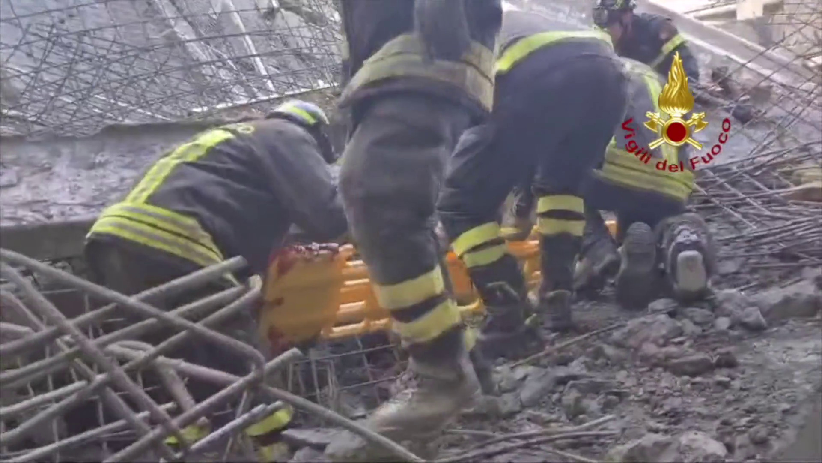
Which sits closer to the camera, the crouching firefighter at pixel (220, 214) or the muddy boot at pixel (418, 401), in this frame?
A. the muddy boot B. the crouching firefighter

A.

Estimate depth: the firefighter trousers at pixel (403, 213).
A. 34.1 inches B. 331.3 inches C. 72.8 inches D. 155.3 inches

D.

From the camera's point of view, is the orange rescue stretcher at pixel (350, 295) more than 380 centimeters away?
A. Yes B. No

A.

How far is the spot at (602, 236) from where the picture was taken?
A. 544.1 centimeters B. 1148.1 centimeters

A.

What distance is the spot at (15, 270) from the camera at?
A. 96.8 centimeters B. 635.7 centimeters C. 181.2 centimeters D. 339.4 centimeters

D.

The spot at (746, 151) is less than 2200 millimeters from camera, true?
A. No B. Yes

A.

